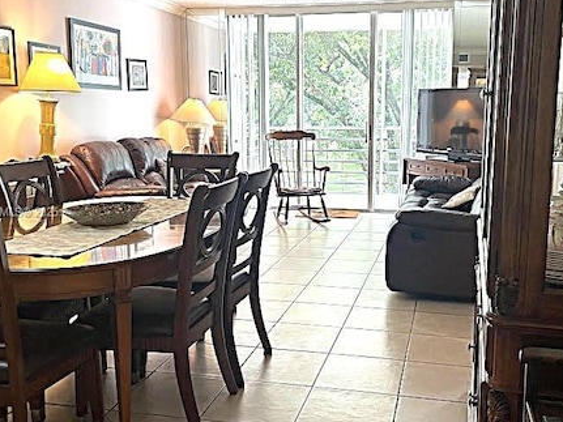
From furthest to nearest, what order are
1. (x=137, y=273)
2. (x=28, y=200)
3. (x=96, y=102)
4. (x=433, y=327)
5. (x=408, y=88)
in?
(x=408, y=88) > (x=96, y=102) > (x=28, y=200) > (x=433, y=327) > (x=137, y=273)

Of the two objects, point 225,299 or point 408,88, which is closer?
point 225,299

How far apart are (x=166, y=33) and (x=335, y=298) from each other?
465cm

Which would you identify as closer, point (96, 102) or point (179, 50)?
point (96, 102)

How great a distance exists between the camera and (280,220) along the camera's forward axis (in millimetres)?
7374

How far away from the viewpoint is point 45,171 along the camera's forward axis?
3615 mm

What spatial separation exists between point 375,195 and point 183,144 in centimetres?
234

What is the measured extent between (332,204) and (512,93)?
686 cm

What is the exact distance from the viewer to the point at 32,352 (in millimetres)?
2250

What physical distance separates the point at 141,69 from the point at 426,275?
168 inches

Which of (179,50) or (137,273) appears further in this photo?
(179,50)

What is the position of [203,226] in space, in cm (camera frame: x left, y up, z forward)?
(28, -6, 249)

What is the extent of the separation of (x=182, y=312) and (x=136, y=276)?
0.27 meters

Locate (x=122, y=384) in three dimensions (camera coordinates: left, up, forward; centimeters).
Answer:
(56, -62, 246)

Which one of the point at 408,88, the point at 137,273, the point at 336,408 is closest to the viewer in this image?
the point at 137,273

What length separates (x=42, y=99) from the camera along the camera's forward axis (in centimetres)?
543

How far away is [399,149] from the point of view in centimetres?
790

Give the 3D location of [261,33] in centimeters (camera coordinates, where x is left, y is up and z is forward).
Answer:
(23, 212, 818)

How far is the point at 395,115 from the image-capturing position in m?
7.84

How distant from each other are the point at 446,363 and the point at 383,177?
4944mm

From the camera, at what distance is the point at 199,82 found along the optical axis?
8.49m

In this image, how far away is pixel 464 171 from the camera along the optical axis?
6.13 metres

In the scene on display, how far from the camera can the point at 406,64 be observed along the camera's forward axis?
767cm
